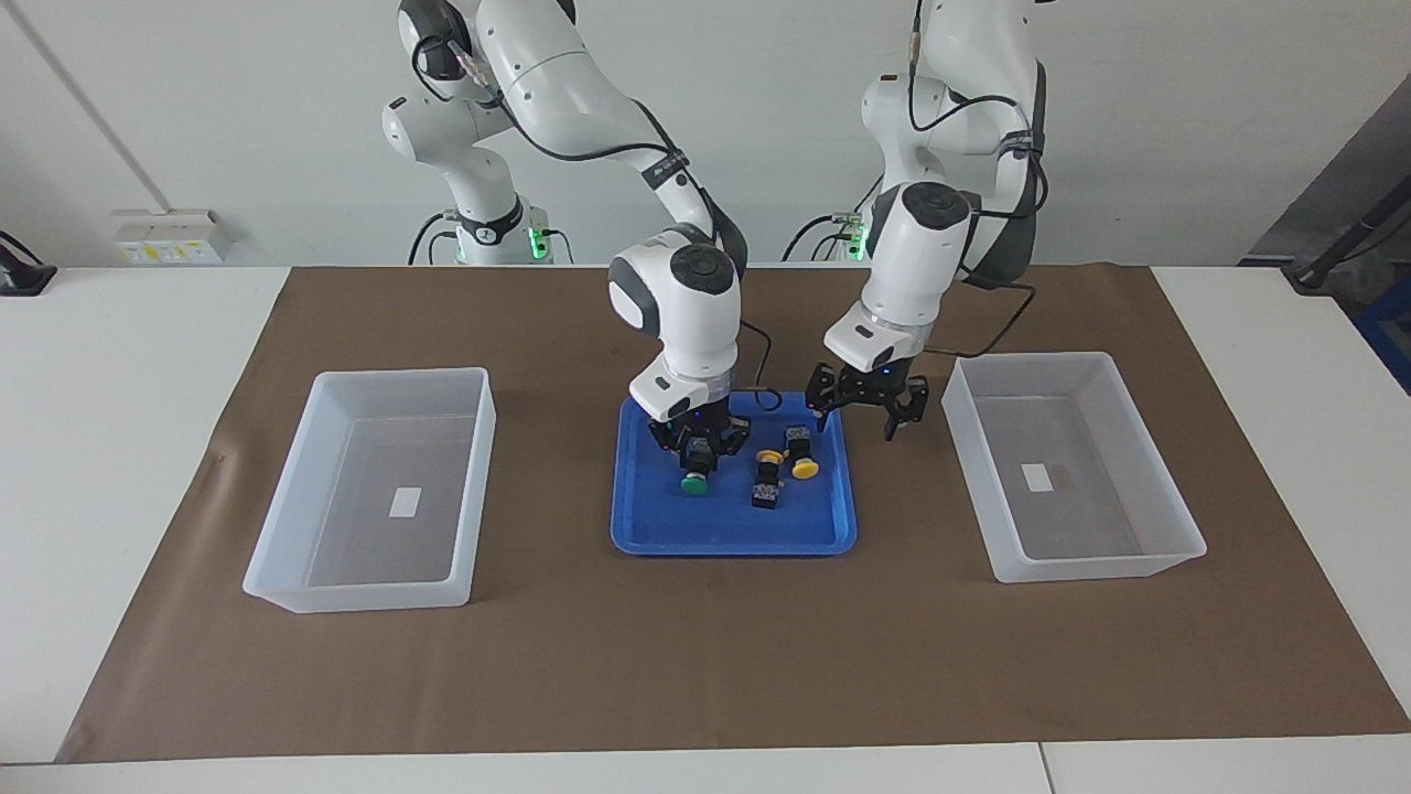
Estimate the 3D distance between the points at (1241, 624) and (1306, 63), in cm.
154.5
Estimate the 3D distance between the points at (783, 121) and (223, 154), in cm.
142.2
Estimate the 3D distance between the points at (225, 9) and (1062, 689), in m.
1.969
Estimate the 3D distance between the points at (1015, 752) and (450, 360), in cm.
96.6
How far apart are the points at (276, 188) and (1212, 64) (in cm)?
238.6
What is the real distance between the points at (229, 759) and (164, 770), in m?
0.067
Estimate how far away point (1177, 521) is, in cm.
88.0
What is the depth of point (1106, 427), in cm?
102.7
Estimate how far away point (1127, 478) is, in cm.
98.1
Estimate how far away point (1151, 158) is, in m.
1.849
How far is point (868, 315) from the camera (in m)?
0.755
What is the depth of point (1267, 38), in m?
1.595
